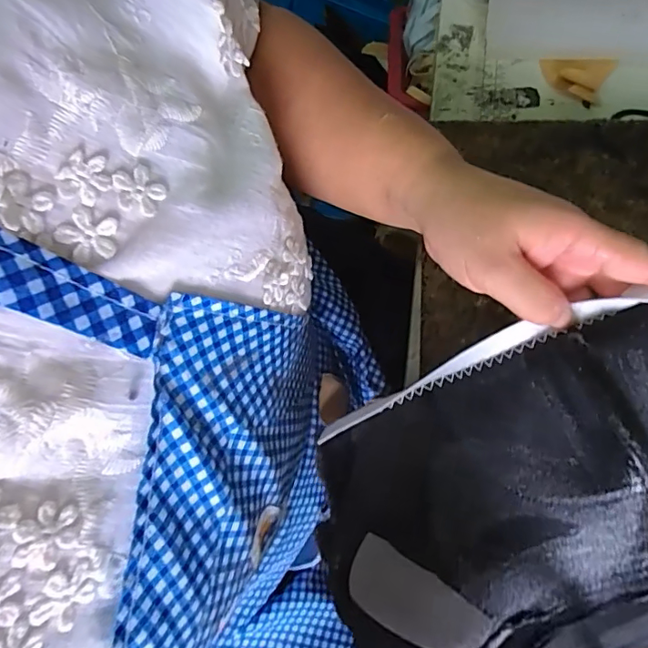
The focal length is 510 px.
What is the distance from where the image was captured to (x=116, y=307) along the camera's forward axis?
194 mm

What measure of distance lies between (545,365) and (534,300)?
1.59 inches

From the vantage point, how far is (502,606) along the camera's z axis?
9.92 inches

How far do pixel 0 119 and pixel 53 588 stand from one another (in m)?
0.145

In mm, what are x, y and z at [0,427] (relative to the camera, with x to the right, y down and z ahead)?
(-91, 27, 177)

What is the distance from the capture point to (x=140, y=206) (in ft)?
0.656

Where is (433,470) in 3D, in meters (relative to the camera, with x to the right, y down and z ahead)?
(0.057, 0.070, 0.261)

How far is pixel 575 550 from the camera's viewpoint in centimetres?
23.4

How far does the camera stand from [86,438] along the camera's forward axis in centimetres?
19.9

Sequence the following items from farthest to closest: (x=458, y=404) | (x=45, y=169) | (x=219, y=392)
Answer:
(x=458, y=404) > (x=219, y=392) > (x=45, y=169)

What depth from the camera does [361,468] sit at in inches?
10.93

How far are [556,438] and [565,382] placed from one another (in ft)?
0.086

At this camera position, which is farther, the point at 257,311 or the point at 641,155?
the point at 641,155

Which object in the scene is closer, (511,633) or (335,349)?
(511,633)

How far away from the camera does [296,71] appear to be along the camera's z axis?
29.1 cm

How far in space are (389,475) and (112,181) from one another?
0.605ft

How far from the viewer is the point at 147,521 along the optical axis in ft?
0.686

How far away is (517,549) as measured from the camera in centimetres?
24.4

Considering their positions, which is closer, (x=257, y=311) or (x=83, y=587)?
(x=83, y=587)

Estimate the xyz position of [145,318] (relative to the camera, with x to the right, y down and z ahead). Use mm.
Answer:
(-61, -4, 202)

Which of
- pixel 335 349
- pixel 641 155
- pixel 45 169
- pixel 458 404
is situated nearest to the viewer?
pixel 45 169

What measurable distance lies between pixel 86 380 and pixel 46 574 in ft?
0.191

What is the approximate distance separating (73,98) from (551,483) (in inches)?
9.72
